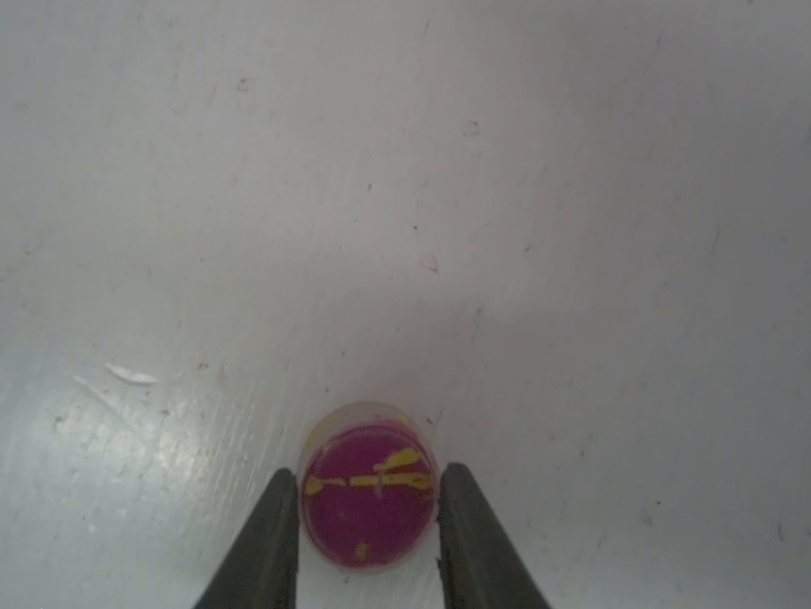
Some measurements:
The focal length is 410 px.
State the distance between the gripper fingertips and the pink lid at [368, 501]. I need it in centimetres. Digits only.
1.3

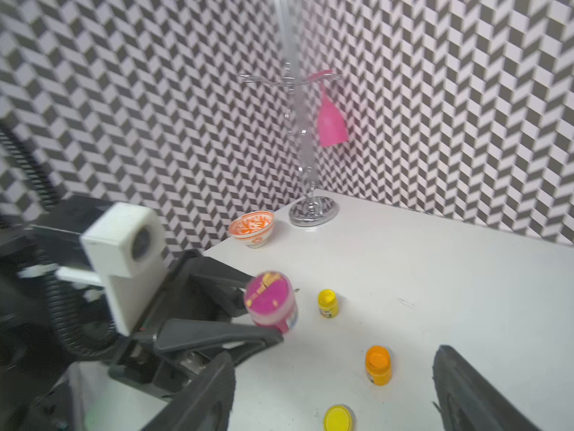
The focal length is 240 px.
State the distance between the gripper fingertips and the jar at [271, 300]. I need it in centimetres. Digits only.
7.5

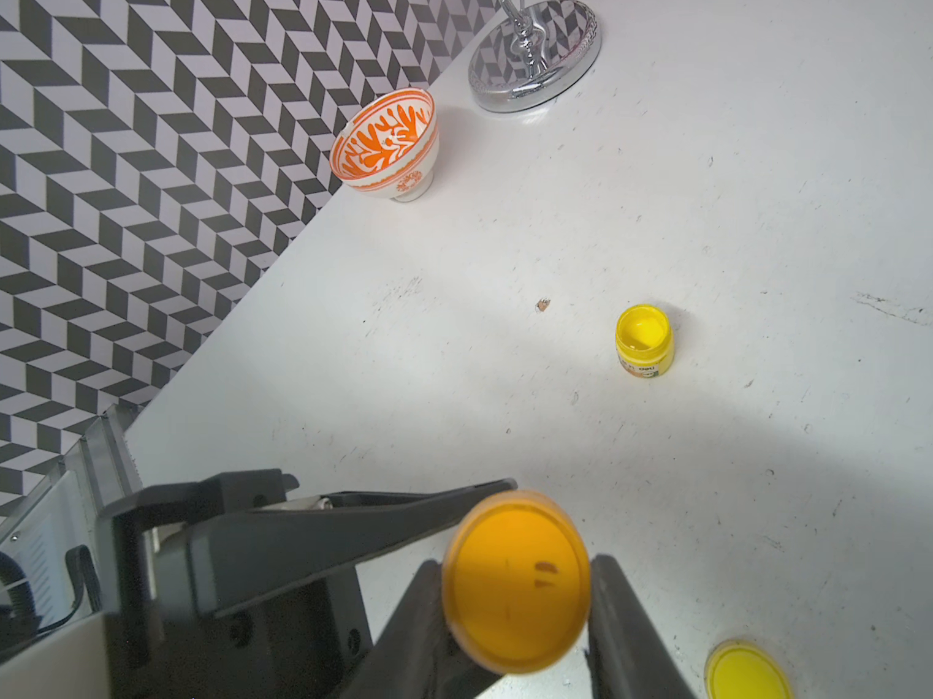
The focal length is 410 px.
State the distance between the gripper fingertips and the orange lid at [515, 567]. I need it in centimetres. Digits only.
0.8

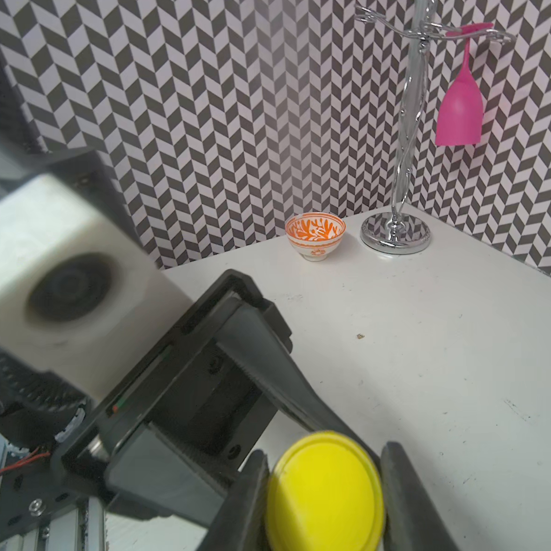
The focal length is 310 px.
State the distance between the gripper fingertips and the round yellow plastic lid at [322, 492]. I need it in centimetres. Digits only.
1.2

